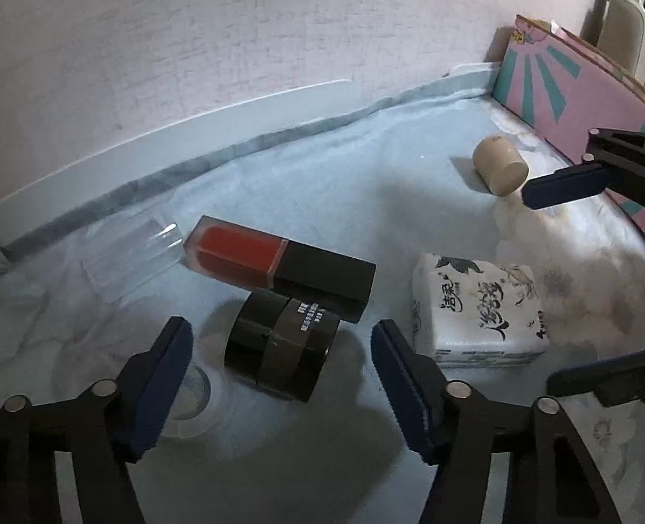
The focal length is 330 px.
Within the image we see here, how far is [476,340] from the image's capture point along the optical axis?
128 mm

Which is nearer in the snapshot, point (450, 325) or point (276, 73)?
point (450, 325)

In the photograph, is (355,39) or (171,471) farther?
(355,39)

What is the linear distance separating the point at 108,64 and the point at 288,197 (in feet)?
0.437

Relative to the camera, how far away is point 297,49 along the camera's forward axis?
0.183 metres

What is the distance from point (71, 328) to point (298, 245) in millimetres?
138

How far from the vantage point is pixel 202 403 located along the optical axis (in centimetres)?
13.5

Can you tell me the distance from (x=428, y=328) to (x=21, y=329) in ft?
0.734

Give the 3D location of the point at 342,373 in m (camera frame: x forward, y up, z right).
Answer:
(0.150, -0.052, 0.010)

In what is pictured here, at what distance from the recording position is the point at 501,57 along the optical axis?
290 mm

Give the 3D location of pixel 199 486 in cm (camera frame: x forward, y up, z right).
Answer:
(11.5, -10.0, -5.0)

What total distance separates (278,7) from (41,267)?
22.2 cm

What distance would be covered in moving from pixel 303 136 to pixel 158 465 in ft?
0.748

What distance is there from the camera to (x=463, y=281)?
5.73 inches

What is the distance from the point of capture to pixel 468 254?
19.1 centimetres

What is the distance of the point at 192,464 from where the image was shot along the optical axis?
0.121m

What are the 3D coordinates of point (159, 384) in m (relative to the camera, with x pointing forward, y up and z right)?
(0.080, -0.034, -0.044)

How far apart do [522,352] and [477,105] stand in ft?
0.877

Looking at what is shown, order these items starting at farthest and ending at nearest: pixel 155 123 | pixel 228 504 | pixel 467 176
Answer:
pixel 467 176
pixel 155 123
pixel 228 504

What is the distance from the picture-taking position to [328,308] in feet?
0.496

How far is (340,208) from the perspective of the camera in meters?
0.201

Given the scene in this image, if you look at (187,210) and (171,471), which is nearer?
(171,471)

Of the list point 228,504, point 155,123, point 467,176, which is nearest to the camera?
point 228,504
